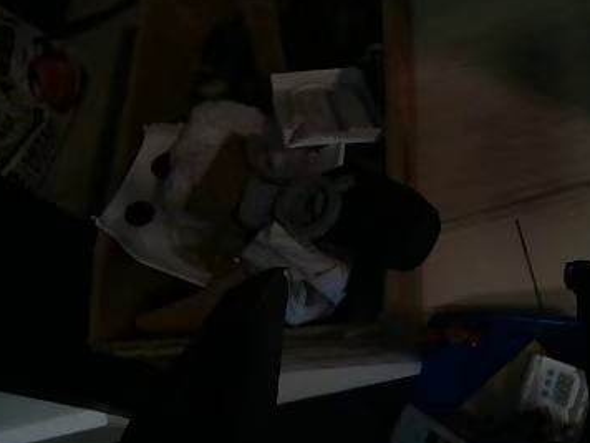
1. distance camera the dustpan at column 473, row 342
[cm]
65.1 centimeters
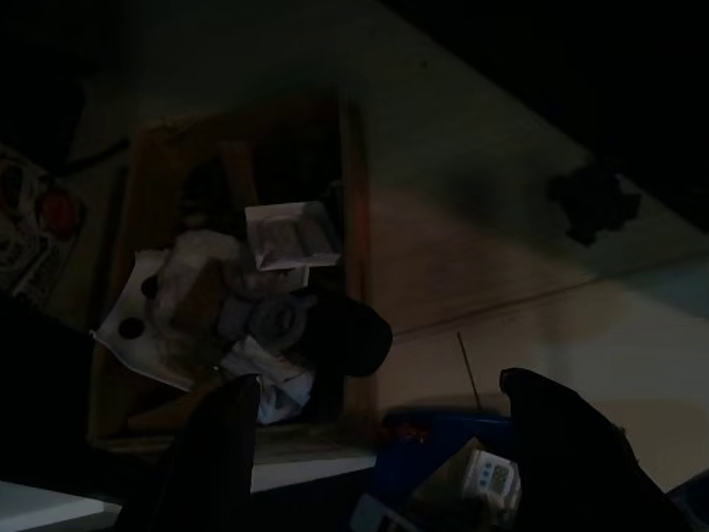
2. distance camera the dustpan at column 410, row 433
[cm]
65.5 centimeters
